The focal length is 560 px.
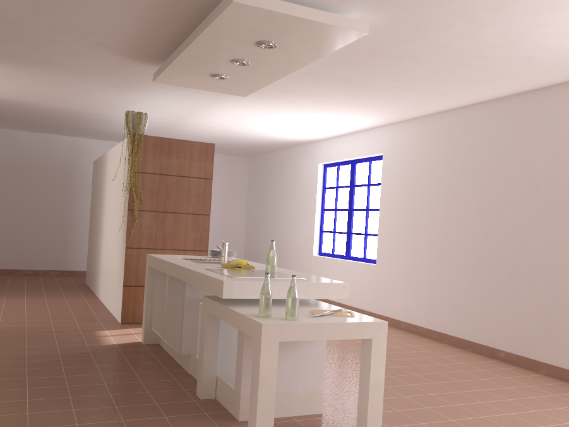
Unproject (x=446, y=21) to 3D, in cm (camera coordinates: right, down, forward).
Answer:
(104, -123, 362)

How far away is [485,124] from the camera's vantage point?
5.62m

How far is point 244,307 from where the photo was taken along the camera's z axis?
10.5ft

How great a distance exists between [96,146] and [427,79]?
7027mm

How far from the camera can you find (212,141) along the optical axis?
9578 millimetres

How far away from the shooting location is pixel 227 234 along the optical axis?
11.3 meters

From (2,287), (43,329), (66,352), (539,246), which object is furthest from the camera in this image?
(2,287)

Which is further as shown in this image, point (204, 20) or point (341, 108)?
point (341, 108)

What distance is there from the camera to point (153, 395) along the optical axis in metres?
3.53

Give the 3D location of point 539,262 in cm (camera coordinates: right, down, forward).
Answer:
(224, 43, 492)

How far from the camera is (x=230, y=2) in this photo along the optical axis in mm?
3178

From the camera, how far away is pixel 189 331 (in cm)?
407

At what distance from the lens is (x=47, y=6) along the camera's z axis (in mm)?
3761

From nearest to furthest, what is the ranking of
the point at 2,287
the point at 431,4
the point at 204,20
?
1. the point at 431,4
2. the point at 204,20
3. the point at 2,287

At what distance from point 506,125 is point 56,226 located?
7.75 metres

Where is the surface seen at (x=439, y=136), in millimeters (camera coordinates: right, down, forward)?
(1716, -857, 6247)

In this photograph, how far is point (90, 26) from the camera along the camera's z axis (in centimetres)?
411

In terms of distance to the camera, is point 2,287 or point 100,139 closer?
point 2,287

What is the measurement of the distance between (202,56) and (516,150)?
302 cm

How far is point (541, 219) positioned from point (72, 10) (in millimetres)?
4119

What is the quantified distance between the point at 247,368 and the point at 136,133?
341 cm

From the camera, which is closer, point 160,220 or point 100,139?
point 160,220

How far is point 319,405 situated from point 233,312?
0.85m
